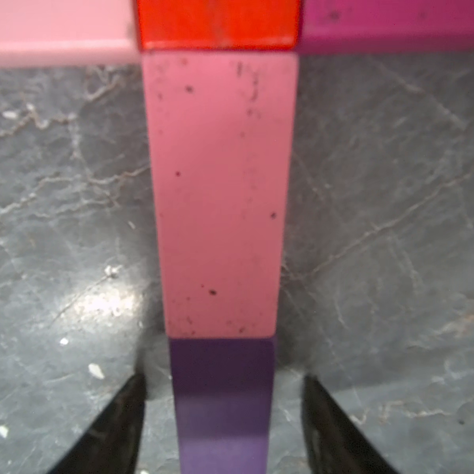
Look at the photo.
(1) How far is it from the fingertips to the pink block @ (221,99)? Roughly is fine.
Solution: 9 cm
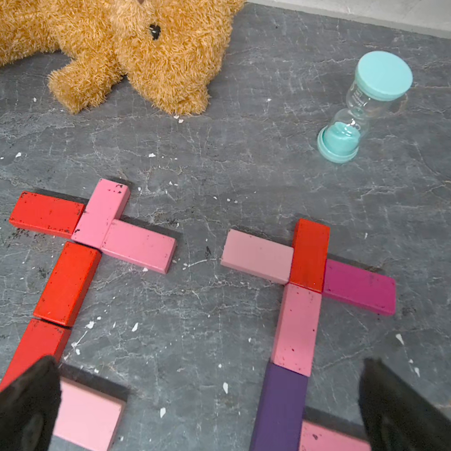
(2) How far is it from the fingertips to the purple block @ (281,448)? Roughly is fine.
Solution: 17 cm
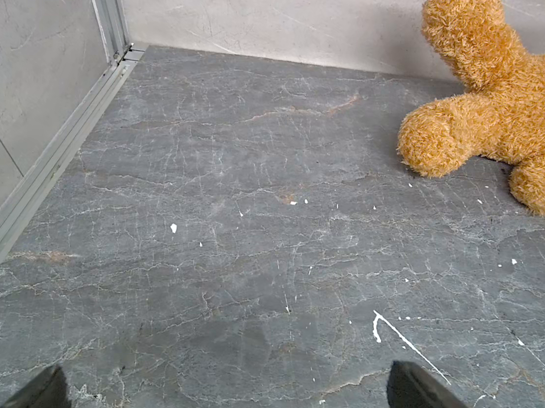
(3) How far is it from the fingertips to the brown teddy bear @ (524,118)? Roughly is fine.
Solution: 42 cm
